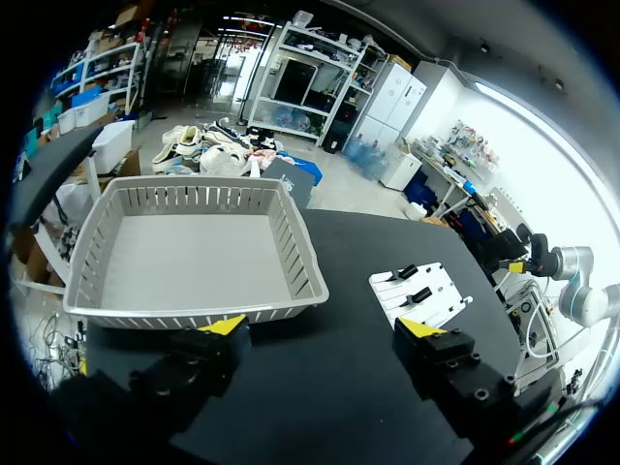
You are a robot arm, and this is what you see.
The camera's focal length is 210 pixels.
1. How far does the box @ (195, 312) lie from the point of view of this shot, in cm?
16.0 centimetres
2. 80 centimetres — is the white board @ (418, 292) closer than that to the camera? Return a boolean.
true
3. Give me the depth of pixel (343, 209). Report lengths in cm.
201.8 centimetres
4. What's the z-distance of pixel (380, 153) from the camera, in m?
2.703 metres
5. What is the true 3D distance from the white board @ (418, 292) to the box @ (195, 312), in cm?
38.5 centimetres
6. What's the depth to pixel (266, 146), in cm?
107.0 centimetres
